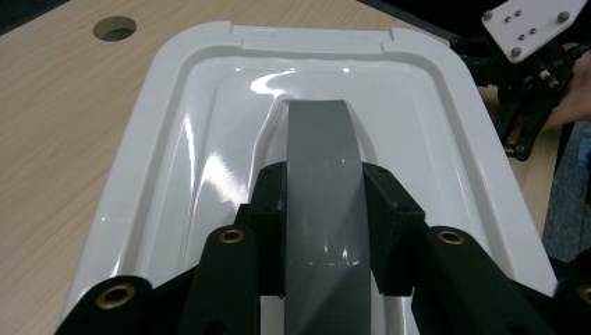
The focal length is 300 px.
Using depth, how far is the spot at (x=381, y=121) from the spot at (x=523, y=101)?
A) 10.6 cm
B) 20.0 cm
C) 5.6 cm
B)
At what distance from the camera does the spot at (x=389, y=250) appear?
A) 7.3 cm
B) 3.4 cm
A)
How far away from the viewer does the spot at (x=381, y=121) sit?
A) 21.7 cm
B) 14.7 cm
B)
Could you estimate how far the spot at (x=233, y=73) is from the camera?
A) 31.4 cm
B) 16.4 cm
B)
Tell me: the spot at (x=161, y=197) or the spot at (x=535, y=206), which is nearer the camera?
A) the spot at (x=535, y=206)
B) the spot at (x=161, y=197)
B)
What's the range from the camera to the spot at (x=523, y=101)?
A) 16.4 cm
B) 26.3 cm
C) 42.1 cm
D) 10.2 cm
B)
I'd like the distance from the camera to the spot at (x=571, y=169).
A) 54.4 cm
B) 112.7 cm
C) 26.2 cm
B)
